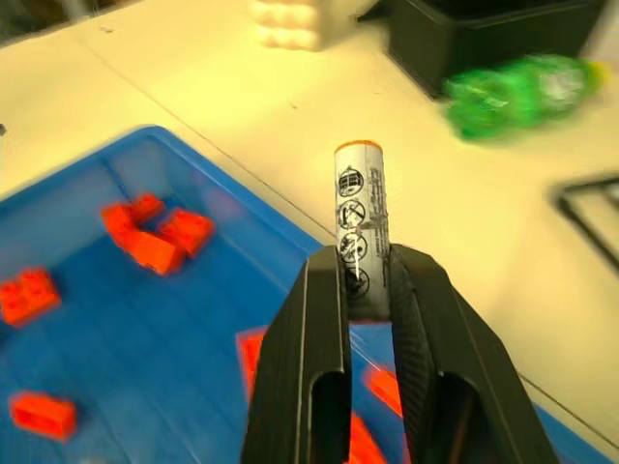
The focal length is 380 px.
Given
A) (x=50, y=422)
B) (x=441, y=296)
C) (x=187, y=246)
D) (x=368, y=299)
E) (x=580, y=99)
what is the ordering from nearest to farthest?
(x=441, y=296), (x=368, y=299), (x=50, y=422), (x=187, y=246), (x=580, y=99)

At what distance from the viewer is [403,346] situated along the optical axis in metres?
0.074

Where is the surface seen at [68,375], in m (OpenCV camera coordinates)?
(-0.144, 0.087, 0.228)

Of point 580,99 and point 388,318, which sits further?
point 580,99

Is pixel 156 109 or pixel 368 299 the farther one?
pixel 156 109

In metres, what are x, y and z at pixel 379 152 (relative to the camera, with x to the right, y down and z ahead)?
(0.022, -0.023, 0.112)

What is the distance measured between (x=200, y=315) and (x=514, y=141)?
29.9cm

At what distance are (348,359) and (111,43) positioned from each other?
612 millimetres

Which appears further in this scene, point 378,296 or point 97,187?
point 97,187

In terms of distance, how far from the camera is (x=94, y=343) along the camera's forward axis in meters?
0.241

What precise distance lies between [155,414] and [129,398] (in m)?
0.019

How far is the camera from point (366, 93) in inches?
15.89

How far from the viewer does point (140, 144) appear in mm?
284

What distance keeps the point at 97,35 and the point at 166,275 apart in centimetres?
46.7

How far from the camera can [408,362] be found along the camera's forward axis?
2.75 inches

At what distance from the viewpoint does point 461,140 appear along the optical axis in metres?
0.341

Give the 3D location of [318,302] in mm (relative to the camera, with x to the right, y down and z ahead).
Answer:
(2, 13, 71)

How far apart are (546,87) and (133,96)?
427 millimetres

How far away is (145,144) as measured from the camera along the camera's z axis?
28.6 centimetres

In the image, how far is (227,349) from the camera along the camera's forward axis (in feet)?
0.764

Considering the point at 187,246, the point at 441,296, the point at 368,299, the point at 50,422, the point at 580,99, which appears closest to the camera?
the point at 441,296

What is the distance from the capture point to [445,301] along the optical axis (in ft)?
0.227

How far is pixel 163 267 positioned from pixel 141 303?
0.028 m
